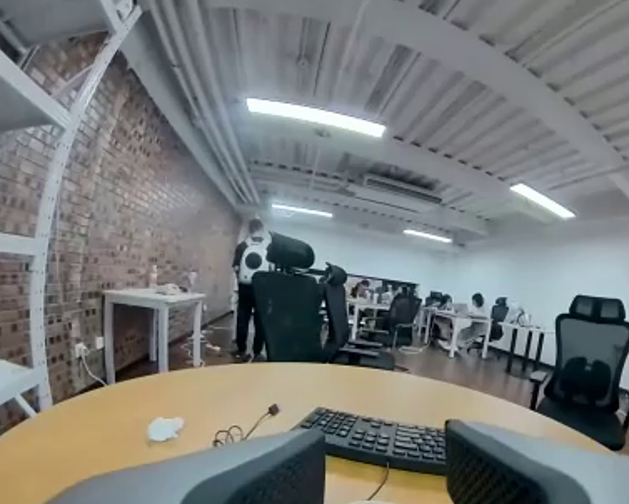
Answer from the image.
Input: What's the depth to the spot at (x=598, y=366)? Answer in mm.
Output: 756 mm
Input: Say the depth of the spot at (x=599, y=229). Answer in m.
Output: 2.327 m
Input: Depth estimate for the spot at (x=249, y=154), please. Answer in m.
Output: 4.035 m
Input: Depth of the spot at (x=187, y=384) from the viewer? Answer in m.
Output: 0.510 m
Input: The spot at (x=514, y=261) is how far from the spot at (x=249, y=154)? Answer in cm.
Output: 506.1 cm
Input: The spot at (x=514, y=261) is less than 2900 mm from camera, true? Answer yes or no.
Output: no
